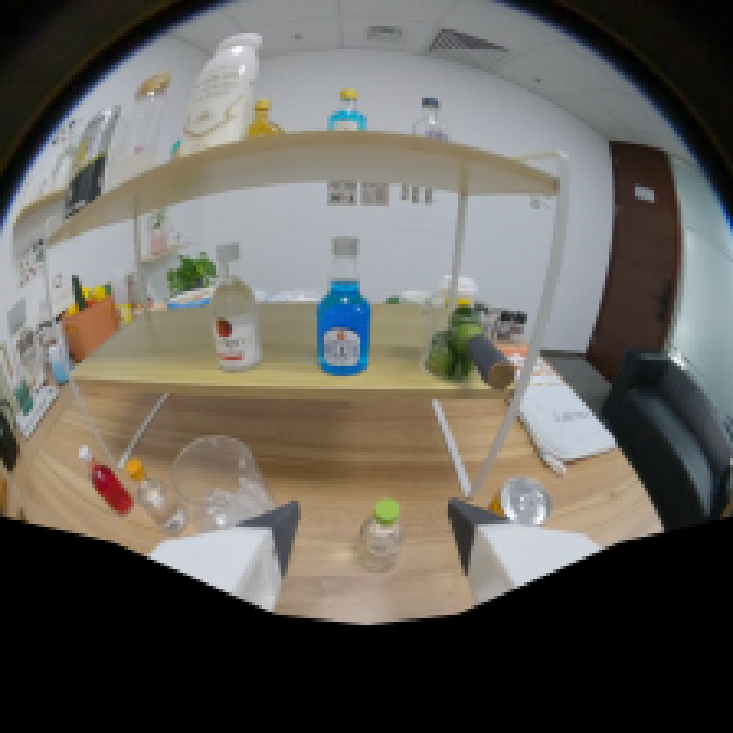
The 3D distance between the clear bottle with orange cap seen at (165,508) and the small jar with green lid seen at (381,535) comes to 209 mm.
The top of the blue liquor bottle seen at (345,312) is 253 mm above the table.
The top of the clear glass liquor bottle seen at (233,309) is 247 mm above the table.
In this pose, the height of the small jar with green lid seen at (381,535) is 98 mm.
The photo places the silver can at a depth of 185 mm.
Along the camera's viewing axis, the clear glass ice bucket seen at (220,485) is 206 mm out.
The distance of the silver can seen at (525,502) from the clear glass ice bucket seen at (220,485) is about 252 mm.
